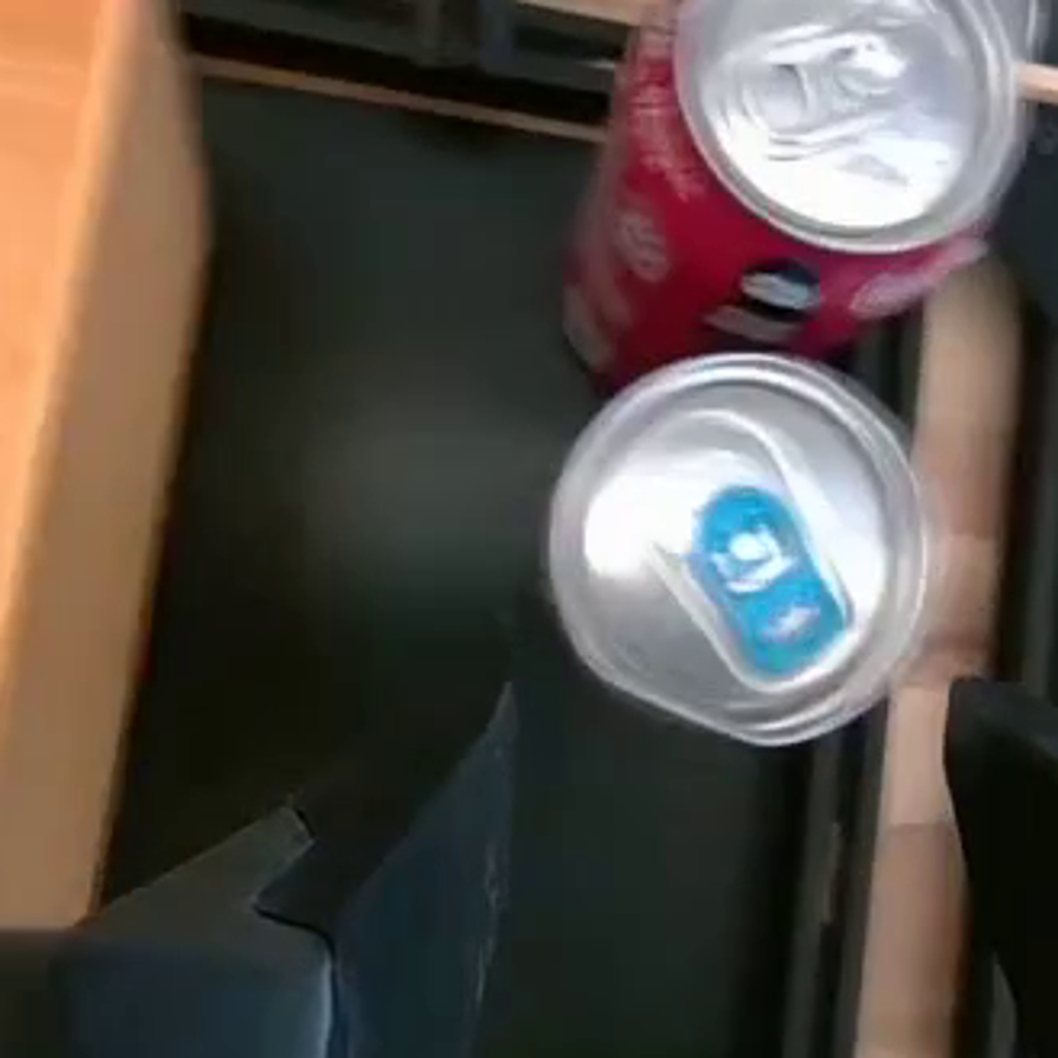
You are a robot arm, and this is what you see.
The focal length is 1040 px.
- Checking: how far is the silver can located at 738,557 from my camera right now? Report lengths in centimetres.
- I'd estimate 14.0 centimetres.
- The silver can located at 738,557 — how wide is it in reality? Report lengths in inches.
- Around 2.2 inches, I'd say.
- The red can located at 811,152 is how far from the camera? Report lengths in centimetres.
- The camera is 15.6 centimetres from the red can located at 811,152.
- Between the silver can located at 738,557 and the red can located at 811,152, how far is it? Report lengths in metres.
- 0.064 metres
